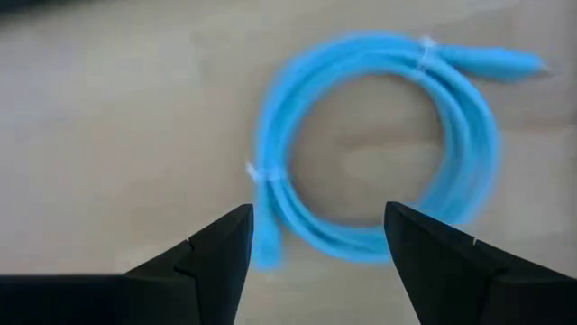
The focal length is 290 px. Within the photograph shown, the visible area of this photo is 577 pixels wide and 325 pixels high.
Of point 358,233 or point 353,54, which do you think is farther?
point 358,233

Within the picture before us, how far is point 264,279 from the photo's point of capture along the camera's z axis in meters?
0.202

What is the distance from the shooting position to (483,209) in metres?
0.181

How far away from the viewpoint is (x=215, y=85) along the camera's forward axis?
17.4cm

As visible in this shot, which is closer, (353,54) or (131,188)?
(353,54)

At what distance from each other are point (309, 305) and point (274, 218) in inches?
3.12

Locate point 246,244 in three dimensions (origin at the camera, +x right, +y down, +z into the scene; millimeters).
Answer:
(-14, 26, 93)

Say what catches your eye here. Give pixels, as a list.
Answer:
- light-blue cable (379, 154)

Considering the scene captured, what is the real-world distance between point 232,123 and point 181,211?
2.76 inches

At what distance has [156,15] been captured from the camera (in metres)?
0.168

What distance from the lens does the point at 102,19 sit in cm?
17.0

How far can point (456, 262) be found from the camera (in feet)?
0.215

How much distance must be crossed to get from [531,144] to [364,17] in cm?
12.4

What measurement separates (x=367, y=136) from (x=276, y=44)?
0.076m

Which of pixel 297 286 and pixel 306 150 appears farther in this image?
pixel 297 286

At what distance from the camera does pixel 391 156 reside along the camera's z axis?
0.580ft

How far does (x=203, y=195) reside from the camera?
0.627ft

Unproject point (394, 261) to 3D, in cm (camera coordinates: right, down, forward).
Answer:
(3.5, 3.2, 9.6)
